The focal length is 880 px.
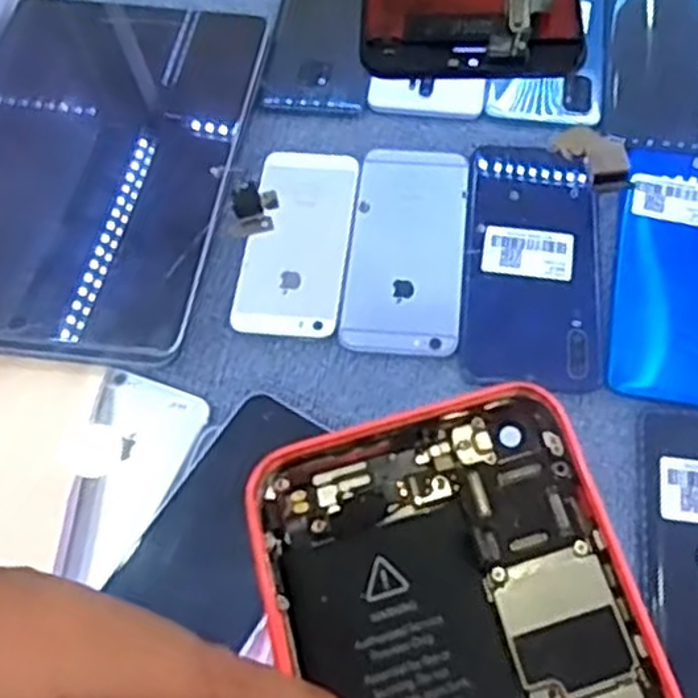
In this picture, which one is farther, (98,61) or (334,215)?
(98,61)

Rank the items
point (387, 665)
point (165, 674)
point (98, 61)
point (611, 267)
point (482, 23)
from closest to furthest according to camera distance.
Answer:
point (165, 674) → point (387, 665) → point (482, 23) → point (611, 267) → point (98, 61)

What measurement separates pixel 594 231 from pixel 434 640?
0.38 meters

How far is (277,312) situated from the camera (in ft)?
1.60

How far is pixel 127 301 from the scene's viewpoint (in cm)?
78.5

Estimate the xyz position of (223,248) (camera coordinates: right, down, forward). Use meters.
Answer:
(-0.072, -0.059, 0.511)

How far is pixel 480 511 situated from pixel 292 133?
0.43m

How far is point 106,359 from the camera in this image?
47.3 cm

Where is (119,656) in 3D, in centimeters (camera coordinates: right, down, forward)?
(-2.7, 3.5, 11.1)

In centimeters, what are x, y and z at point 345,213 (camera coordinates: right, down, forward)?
(-0.2, -8.1, 51.6)

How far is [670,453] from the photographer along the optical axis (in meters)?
0.44

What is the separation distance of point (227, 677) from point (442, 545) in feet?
0.16

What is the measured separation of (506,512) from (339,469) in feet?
0.10

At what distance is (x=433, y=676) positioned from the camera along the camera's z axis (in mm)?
148

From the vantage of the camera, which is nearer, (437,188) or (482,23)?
(482,23)

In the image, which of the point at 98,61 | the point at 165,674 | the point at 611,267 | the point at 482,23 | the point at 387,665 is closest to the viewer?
the point at 165,674

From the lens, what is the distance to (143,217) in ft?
2.64

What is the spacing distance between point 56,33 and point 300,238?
11.41 inches

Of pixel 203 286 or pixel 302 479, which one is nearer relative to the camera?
pixel 302 479

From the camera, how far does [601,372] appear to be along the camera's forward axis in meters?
0.46

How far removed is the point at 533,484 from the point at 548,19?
11.6 centimetres

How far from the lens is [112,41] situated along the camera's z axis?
0.72m

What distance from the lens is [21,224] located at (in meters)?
0.67
